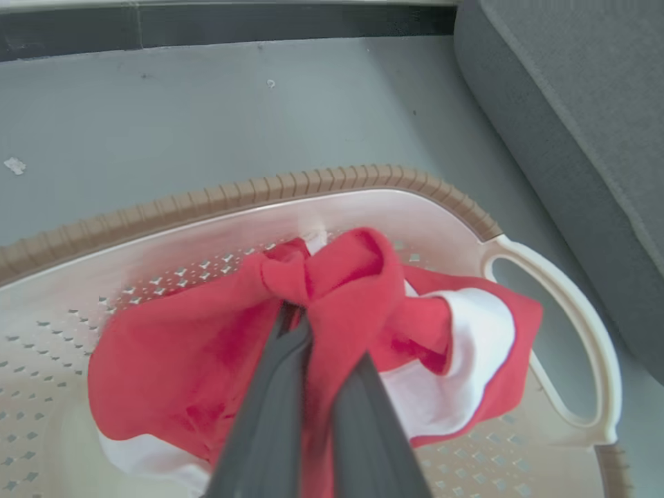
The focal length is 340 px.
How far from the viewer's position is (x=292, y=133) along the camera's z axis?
0.352 meters

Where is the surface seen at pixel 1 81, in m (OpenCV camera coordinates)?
(-0.273, -0.139, 0.256)

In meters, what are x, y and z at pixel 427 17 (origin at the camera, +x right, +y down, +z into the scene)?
(0.136, -0.327, 0.472)

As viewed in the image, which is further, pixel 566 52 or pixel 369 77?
pixel 369 77

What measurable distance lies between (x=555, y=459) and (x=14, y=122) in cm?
43.0

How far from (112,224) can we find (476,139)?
45.7cm

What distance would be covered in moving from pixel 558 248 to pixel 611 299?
8.7 centimetres

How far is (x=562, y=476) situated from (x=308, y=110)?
362mm

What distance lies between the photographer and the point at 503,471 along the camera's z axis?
0.637ft

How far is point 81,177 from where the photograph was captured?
256 millimetres

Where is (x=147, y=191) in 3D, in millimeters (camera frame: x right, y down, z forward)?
(-151, -47, 273)

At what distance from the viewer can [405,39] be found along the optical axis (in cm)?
48.3

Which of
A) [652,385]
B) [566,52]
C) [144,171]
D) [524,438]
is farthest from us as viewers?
[652,385]

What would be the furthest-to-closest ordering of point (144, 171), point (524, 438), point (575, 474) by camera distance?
1. point (144, 171)
2. point (524, 438)
3. point (575, 474)

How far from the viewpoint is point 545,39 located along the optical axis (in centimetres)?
32.4

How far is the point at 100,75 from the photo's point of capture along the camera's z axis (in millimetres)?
292

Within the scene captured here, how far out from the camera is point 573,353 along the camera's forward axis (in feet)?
1.274

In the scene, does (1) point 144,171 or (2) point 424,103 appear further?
(2) point 424,103

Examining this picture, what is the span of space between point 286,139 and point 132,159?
14.4 centimetres

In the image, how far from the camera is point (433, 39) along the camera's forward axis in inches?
20.10

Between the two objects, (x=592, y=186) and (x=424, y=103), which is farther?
(x=424, y=103)

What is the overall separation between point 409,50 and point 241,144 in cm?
31.0

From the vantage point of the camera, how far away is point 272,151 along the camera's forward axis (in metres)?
0.334
